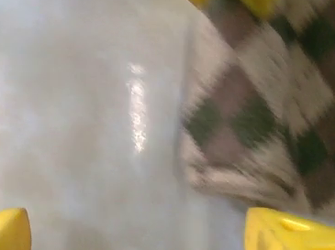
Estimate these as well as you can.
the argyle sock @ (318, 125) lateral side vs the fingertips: right
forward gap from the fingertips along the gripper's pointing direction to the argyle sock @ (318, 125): 3.7 cm
